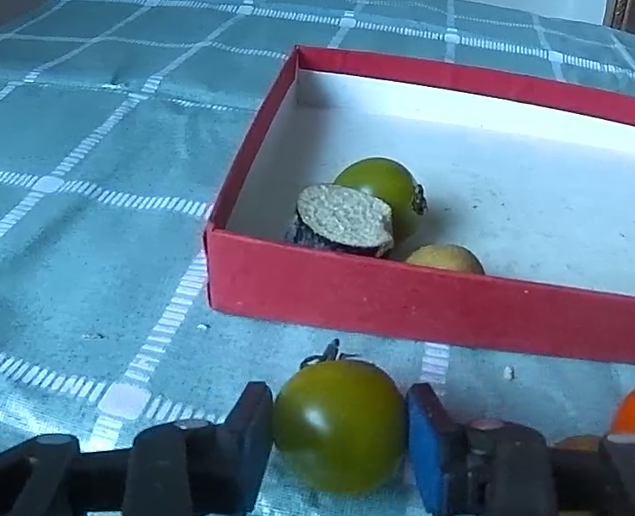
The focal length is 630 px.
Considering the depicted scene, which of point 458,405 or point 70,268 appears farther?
point 70,268

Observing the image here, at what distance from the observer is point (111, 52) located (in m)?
0.412

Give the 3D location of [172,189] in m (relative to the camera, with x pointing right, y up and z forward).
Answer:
(-0.064, 0.030, 0.273)

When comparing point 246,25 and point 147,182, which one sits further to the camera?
point 246,25

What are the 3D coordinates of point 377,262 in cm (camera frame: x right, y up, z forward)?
(1.8, -0.1, 18.4)

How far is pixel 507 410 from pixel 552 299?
0.037 meters

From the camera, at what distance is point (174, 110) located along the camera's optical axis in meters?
0.337

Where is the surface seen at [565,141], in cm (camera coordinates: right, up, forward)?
(14.2, 6.7, 33.9)

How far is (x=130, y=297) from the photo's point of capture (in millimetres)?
215

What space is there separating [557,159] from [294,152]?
0.467 feet

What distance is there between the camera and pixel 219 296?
0.672ft

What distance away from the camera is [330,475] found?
13.3cm

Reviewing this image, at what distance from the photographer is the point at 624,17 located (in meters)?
0.793

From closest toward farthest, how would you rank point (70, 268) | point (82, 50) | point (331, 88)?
point (70, 268) → point (331, 88) → point (82, 50)

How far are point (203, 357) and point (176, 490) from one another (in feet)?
0.379

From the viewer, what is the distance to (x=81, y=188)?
10.46 inches

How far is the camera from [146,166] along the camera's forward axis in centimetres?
28.9

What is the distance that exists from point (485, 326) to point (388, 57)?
0.195 meters

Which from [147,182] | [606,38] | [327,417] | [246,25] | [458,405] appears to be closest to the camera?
[327,417]

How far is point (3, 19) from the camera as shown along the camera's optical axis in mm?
803

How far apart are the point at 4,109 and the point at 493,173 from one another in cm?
27.5

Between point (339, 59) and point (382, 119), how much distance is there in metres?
0.041

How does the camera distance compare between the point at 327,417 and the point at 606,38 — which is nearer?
the point at 327,417
